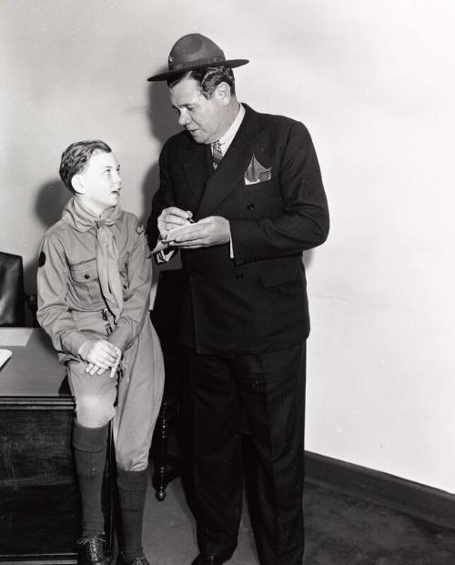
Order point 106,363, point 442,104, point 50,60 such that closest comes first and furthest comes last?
point 106,363 < point 442,104 < point 50,60

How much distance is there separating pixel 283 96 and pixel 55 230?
4.30 feet

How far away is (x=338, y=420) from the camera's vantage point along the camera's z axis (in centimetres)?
352

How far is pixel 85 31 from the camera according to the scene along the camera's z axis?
3.95 metres

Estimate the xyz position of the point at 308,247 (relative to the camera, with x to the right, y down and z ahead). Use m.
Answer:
(0.28, -0.12, 2.50)

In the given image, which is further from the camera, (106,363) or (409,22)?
(409,22)

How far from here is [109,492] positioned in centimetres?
271

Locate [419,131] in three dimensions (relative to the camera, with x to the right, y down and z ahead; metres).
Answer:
(0.79, -0.62, 3.02)

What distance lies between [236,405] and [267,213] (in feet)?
2.50

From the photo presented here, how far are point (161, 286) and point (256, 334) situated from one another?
1.19 metres

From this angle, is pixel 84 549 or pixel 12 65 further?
pixel 12 65

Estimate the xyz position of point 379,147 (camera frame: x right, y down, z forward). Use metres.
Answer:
(0.65, -0.58, 3.13)

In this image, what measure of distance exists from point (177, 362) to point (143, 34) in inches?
65.8

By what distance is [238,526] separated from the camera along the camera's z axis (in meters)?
2.96

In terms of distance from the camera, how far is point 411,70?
9.76 ft

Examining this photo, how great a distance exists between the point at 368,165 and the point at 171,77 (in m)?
1.07

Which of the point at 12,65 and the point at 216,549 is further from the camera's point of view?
the point at 12,65

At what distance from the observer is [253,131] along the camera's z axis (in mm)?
2533

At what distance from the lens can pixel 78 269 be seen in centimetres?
257

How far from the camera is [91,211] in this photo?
102 inches

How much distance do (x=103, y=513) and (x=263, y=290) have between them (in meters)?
1.00

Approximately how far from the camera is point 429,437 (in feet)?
10.6

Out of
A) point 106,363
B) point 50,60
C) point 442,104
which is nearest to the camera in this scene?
point 106,363
